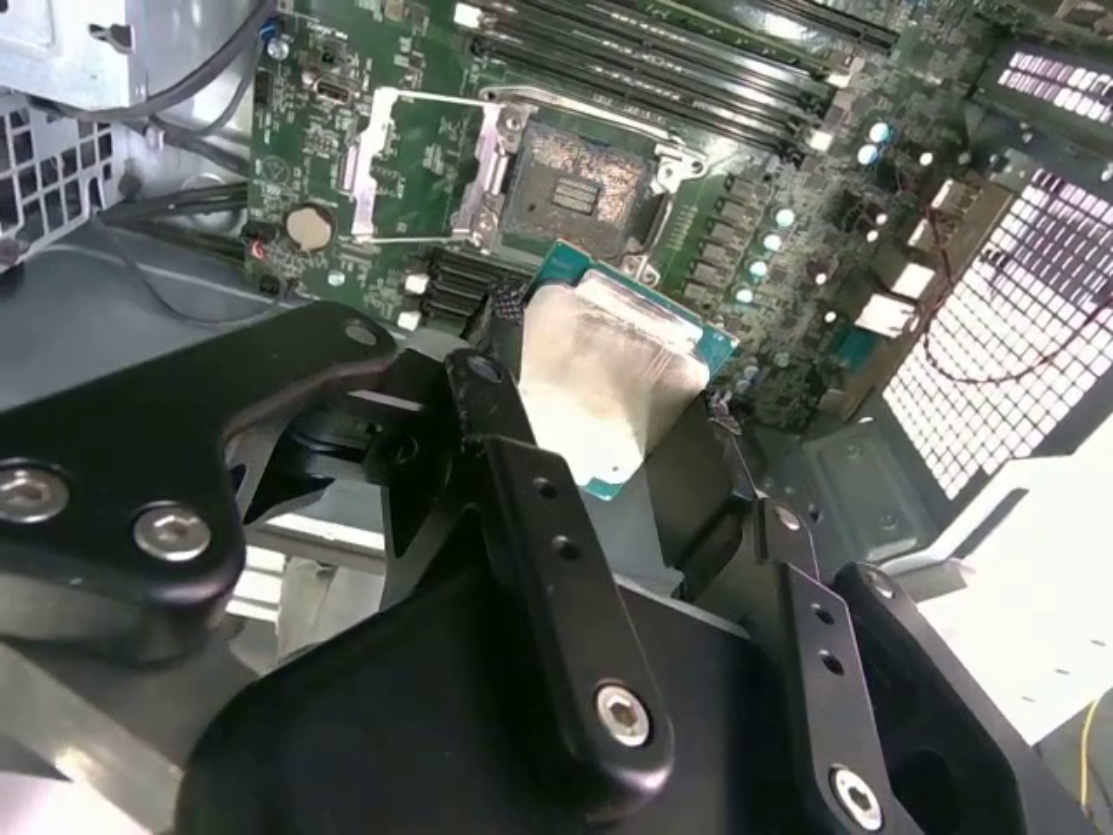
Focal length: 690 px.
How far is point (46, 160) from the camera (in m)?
0.27
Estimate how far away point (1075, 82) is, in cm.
22.8
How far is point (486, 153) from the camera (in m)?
0.29
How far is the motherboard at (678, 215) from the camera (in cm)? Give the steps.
True size ≈ 30.4 cm
Edges: (251, 215), (917, 215)
Size in the image = 917 - 251 = 666 px
Depth = focal length × true size / size in the image = 690 × 30.4 / 666 = 31.5 cm
